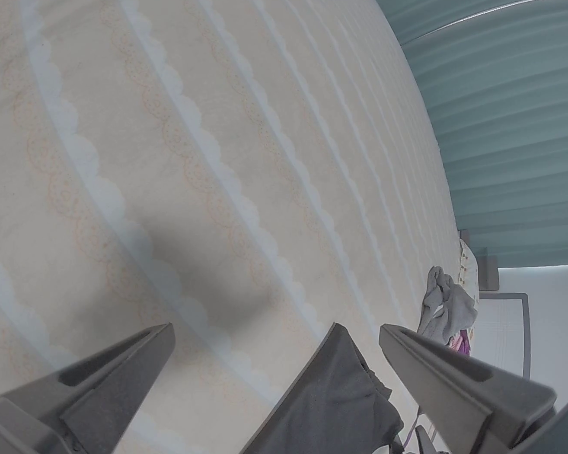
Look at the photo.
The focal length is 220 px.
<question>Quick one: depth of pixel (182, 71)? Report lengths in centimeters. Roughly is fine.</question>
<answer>14</answer>
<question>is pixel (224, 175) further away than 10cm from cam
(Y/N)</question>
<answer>Y</answer>
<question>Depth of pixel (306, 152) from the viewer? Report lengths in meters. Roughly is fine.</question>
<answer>0.22</answer>
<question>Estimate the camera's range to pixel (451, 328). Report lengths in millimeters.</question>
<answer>421</answer>
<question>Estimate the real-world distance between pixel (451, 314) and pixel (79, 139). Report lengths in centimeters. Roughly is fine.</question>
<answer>67</answer>
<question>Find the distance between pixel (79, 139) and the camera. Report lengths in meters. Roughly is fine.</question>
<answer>0.09</answer>
